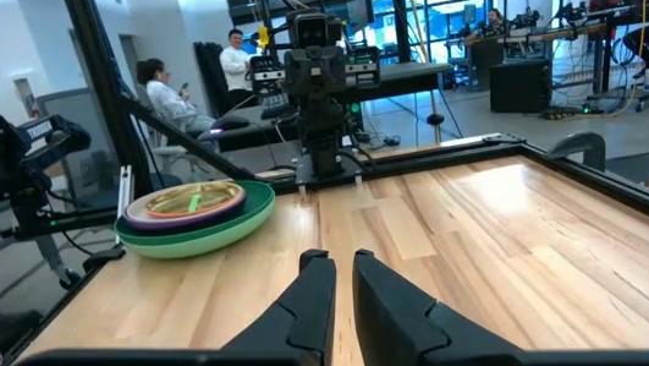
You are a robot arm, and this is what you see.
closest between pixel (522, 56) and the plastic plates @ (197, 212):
The plastic plates @ (197, 212).
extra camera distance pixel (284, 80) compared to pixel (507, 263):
14 cm.
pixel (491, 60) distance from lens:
493 cm.
